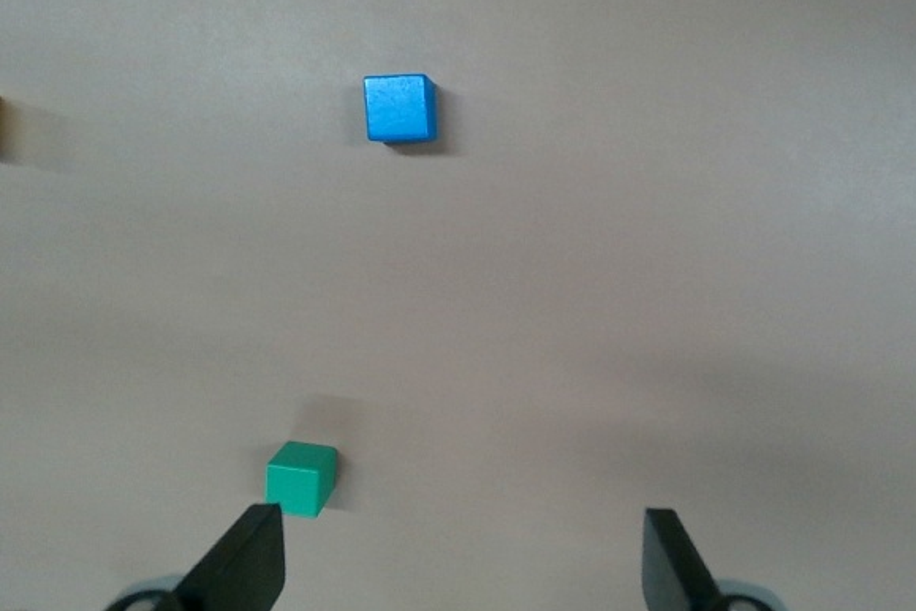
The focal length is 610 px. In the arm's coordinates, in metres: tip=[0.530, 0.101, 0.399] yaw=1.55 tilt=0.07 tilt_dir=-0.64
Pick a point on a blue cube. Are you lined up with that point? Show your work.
Blue cube: pixel (401, 108)
Going straight down, the gripper lands at: (510, 290)
Offset right in the image ~ -0.083 m
Offset up in the image ~ 0.156 m
Image right, in the arm's axes = (cos(yaw), sin(yaw)) = (cos(1.55), sin(1.55)) = (0.021, 1.000)
Image up, in the arm's axes = (-sin(yaw), cos(yaw)) = (-1.000, 0.021)
Move = offset right * image right + offset up * image up = -0.083 * (0.021, 1.000) + 0.156 * (-1.000, 0.021) = (-0.158, -0.080) m
Target = tip + move = (0.530, 0.101) + (-0.158, -0.080) = (0.372, 0.021) m
Distance to move = sqrt((-0.158)**2 + (-0.080)**2) = 0.177 m
Lined up (within 0.02 m)? 0.177 >= 0.02, so no
